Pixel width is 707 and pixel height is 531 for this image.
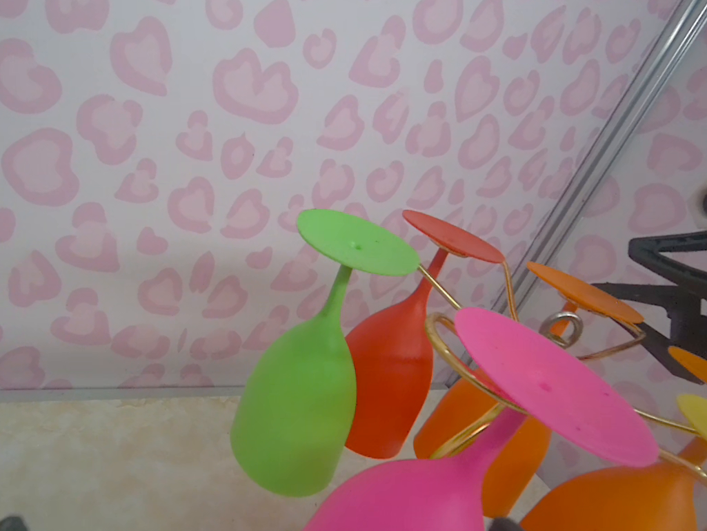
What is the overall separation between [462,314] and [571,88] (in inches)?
26.25

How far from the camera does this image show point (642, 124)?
83.9 centimetres

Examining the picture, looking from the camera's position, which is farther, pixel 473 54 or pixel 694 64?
pixel 694 64

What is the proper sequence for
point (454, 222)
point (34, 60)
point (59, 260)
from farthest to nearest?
point (454, 222) → point (59, 260) → point (34, 60)

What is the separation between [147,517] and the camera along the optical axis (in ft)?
1.355

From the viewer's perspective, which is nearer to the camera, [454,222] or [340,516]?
[340,516]

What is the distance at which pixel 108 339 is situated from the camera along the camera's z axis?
515 mm

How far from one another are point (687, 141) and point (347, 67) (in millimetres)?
543

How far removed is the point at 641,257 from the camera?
1.164ft

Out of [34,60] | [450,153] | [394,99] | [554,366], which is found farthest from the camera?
[450,153]

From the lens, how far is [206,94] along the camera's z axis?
46.2 cm

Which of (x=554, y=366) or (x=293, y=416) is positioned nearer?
(x=554, y=366)

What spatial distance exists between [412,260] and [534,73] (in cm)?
53.1

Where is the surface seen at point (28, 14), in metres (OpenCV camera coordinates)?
(-0.270, -0.197, 0.344)

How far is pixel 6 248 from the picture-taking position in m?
0.404

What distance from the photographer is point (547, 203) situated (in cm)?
87.2

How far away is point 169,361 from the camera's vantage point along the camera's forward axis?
58.1 cm

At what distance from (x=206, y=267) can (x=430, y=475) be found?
407 millimetres

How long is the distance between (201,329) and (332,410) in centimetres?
34.4

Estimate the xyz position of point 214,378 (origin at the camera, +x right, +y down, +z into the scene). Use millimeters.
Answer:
(-203, 154, 640)

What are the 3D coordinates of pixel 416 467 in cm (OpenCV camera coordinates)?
(2.7, 8.9, 22.6)

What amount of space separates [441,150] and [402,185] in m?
0.069

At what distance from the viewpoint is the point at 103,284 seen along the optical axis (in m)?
0.482
